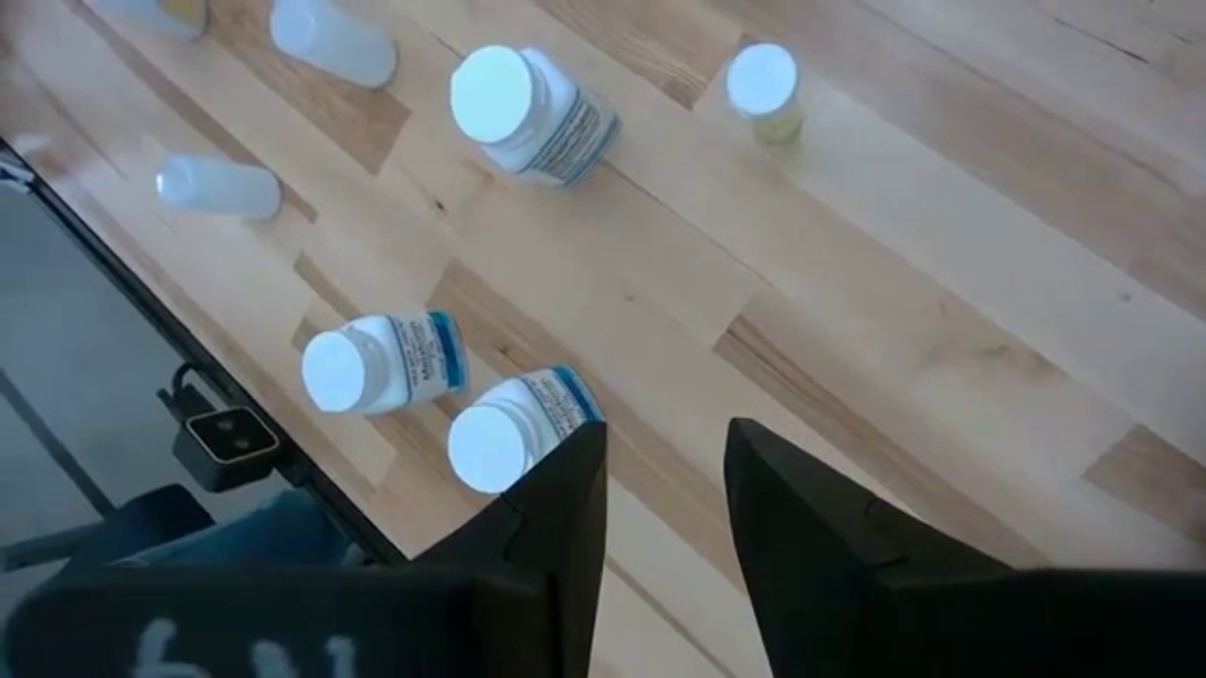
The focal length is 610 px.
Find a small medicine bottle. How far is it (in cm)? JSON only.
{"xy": [541, 125], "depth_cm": 25.8}
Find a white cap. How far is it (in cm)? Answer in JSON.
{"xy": [764, 74], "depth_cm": 23.2}
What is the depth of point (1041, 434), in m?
0.263
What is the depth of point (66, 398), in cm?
174.1
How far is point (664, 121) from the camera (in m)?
0.308
